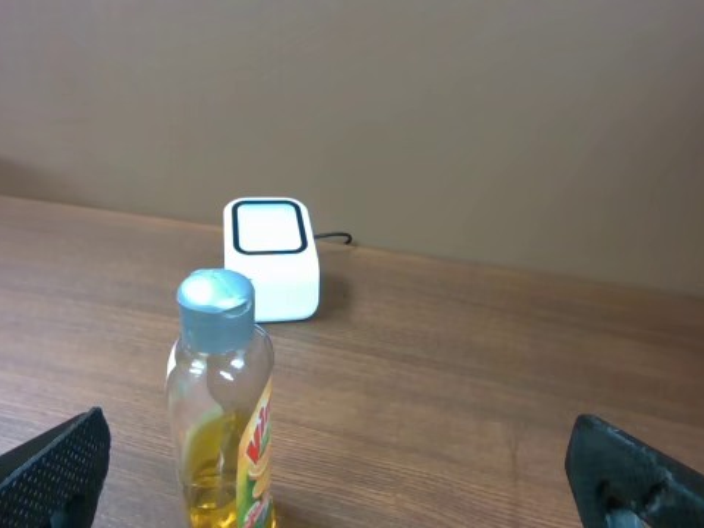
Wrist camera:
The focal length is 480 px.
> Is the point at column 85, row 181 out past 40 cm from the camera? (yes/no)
Yes
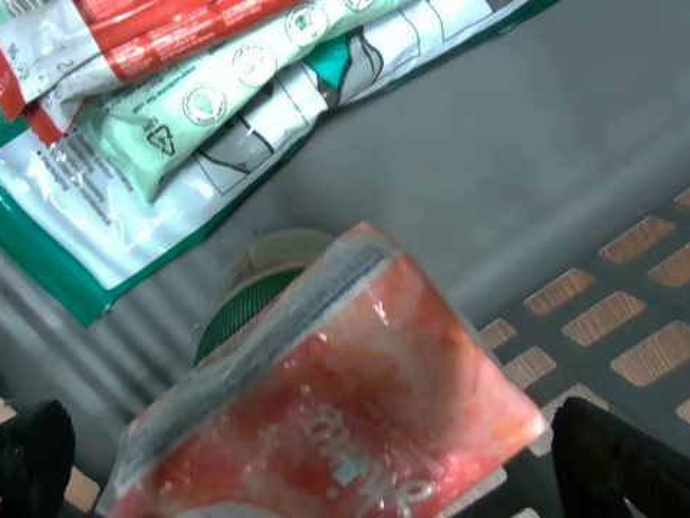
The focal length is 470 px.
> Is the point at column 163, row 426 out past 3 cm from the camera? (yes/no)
Yes
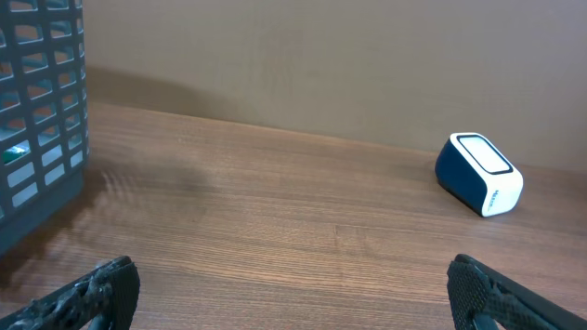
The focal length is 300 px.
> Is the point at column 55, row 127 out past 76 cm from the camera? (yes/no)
No
